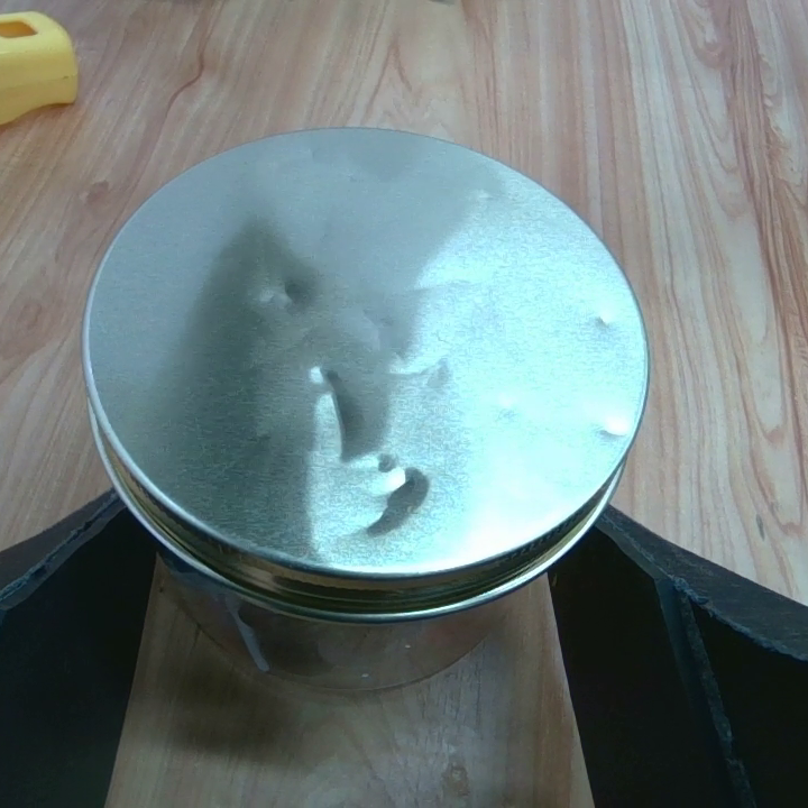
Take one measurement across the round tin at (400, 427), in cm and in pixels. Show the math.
Real span: about 8.1 cm
Opposite edges: (165, 185), (542, 572)
Span in pixels = sqrt((542 - 165)^2 + (572 - 185)^2) = 540 px
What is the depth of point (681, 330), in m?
0.193
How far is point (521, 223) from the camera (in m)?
0.115
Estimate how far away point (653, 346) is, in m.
0.190
